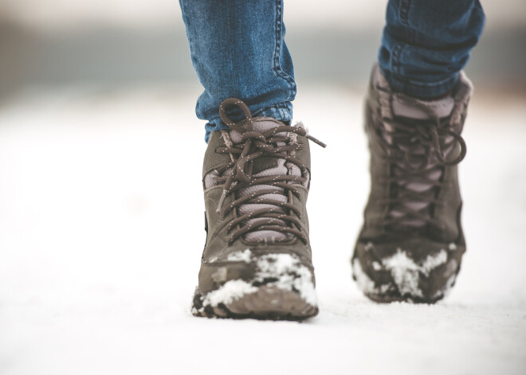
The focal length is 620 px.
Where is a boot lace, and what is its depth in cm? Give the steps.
Pixel: (246, 177)
Endpoints: (241, 101), (265, 240)
Apparent span = sqrt((265 - 241)^2 + (240 - 101)^2) = 141 px
Actual span: about 12.2 cm
Depth = focal length * actual span / apparent span = 620 * 12.2 / 141 = 53.6 cm
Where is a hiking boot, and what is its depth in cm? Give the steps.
Pixel: (412, 195)
Endpoints: (404, 300), (418, 99)
Apparent span = sqrt((418 - 404)^2 + (300 - 99)^2) = 201 px
Actual span: about 21.0 cm
Depth = focal length * actual span / apparent span = 620 * 21.0 / 201 = 64.8 cm
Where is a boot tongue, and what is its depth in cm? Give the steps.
Pixel: (431, 171)
Endpoints: (414, 225), (425, 101)
Apparent span = sqrt((425 - 414)^2 + (225 - 101)^2) = 124 px
Actual span: about 12.8 cm
Depth = focal length * actual span / apparent span = 620 * 12.8 / 124 = 64.0 cm
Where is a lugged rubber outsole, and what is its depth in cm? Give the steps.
Pixel: (257, 306)
Endpoints: (192, 307), (316, 306)
Apparent span = sqrt((316 - 192)^2 + (307 - 306)^2) = 124 px
Actual span: about 9.4 cm
Depth = focal length * actual span / apparent span = 620 * 9.4 / 124 = 47.0 cm
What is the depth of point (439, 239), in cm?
64.2
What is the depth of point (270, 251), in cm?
49.9
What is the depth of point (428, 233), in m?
0.650
